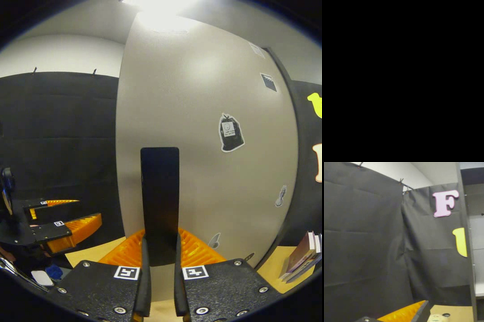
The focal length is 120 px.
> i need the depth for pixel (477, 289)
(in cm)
43.3
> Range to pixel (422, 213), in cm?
133.4
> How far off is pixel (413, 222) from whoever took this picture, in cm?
132.7
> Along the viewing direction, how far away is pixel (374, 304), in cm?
94.1
